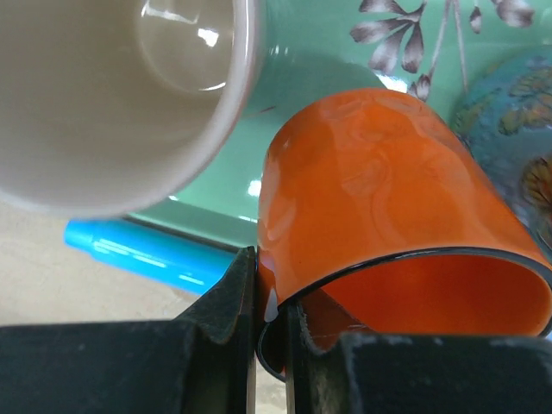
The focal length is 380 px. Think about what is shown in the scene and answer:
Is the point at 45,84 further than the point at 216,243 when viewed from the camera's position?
No

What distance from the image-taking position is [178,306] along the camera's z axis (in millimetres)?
286

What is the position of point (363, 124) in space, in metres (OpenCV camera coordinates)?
(0.028, -0.026, 0.120)

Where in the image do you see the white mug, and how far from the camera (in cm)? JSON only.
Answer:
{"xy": [56, 95], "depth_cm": 12.6}

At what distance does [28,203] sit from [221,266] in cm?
15.0

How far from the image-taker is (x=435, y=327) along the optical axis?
0.449 feet

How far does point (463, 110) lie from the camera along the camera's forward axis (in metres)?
0.199

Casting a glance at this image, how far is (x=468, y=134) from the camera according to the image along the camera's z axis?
185mm

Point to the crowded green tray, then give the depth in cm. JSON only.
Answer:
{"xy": [308, 60], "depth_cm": 20.3}

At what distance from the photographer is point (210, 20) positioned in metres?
0.199

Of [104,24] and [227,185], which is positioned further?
[227,185]

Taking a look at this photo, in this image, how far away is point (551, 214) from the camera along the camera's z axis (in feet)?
0.397

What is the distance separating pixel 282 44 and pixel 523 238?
15.4cm

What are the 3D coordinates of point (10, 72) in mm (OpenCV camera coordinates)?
(-80, -40, 111)

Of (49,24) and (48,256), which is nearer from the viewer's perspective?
(49,24)

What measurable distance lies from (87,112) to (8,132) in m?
0.036

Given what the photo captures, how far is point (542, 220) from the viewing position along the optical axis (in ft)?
0.415

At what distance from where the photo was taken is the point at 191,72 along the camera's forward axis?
0.210 meters

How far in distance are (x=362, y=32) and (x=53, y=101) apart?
15.0cm

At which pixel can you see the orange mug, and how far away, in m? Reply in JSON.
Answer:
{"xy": [367, 191], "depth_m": 0.101}
